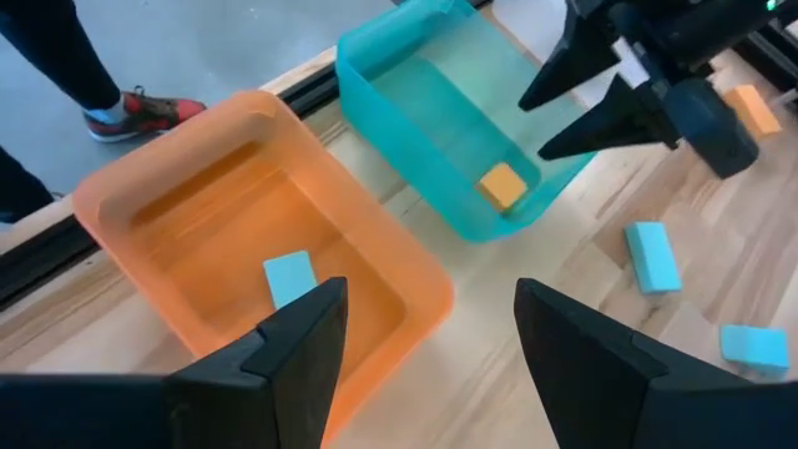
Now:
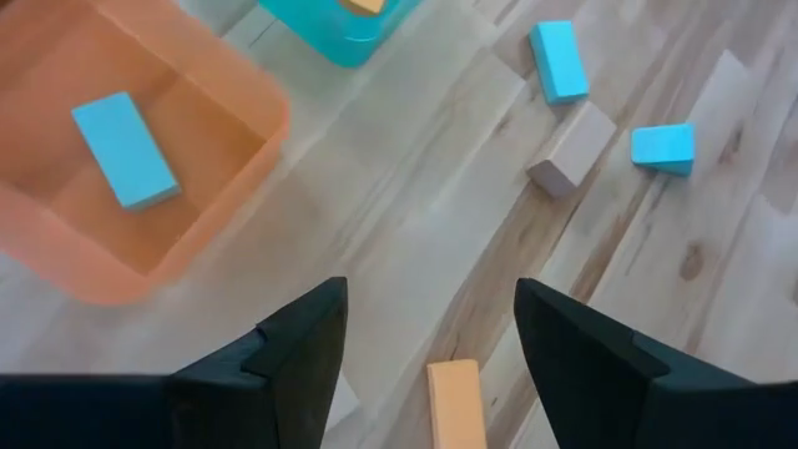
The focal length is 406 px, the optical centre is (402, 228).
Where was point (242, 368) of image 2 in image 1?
on the gripper
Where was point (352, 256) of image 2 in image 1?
[466, 420]
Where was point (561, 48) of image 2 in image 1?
[656, 246]
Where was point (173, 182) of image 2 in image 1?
hidden
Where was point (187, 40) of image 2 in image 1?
[368, 219]
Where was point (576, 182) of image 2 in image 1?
hidden
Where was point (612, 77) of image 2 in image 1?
[699, 274]
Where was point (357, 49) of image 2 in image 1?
[494, 236]
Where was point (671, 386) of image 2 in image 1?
on the gripper
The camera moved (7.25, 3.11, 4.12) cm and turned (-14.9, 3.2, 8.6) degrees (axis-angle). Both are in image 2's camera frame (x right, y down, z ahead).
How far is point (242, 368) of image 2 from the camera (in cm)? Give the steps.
In image 1: it moves with the camera, so can't triangulate
Depth ≈ 6.0 cm
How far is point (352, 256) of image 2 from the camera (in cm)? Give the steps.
In image 1: (466, 420)
Lens distortion: small
Corrected for the turn = (466, 420) rotated by (14.9, -3.2, -8.6) degrees = (457, 293)
Disparity in x = 457 - 352 = 105 px
Pixels from centre = 457 - 402 = 55 px
Depth = (focal length * move right - pixels from centre * move ahead) / disparity = (406 * 7.25 - 55 * 4.12) / 105 = (2943.5 - 226.6) / 105 = 2716.9 / 105 = 25.9 cm
